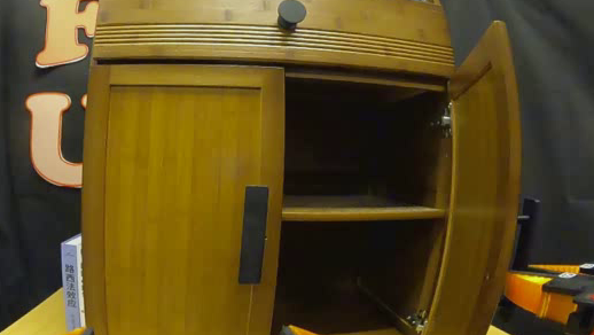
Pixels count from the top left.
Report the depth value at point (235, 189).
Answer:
~19.3 inches.
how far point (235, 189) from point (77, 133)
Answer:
~27.8 inches.
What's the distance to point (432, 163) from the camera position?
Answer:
~23.9 inches.
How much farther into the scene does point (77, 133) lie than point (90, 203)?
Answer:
~18.7 inches.
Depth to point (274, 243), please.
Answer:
~19.4 inches.
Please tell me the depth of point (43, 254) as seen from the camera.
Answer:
~37.3 inches.
